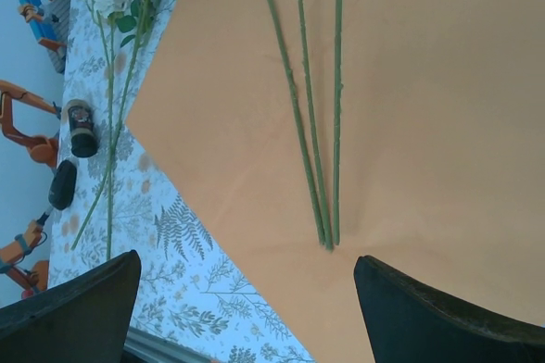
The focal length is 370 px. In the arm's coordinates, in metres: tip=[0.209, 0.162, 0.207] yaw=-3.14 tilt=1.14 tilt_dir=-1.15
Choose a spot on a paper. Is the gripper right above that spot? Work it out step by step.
Paper: pixel (443, 124)
Spot straight below the gripper: (406, 260)
Gap right in the image ≈ 0.033 m
Gap up in the image ≈ 0.107 m
Image right, in the arm's axes = (cos(yaw), sin(yaw)) = (cos(-3.14), sin(-3.14)) = (-1.000, -0.002)
Image up, in the arm's axes = (-sin(yaw), cos(yaw)) = (0.002, -1.000)
Move = gap right · image right + gap up · image up = 0.033 · (-1.000, -0.002) + 0.107 · (0.002, -1.000) = (-0.033, -0.107) m
Goal = tip + move = (0.209, 0.162) + (-0.033, -0.107) = (0.176, 0.055) m
Length of the move = √((-0.033)² + (-0.107)²) = 0.112 m
Lined up (within 0.02 m)? 0.112 ≥ 0.02, so no
